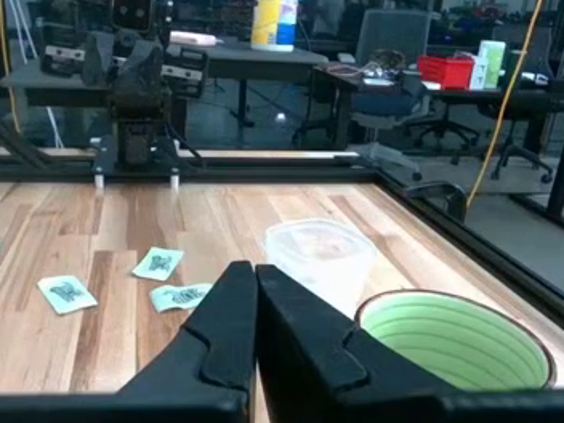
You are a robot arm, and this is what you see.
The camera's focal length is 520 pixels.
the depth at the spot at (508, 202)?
359.8 centimetres

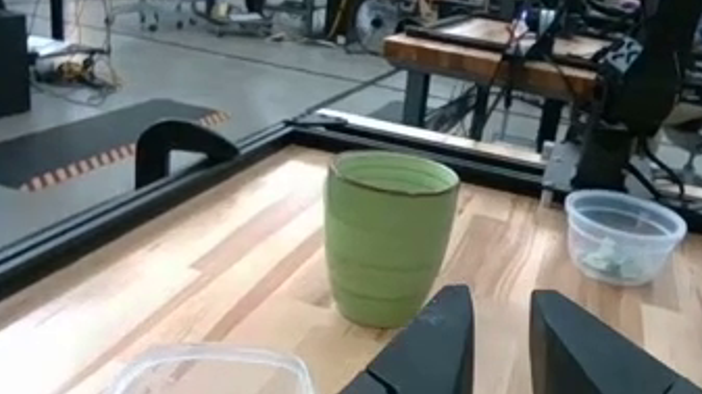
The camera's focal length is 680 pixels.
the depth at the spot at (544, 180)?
76.2 centimetres

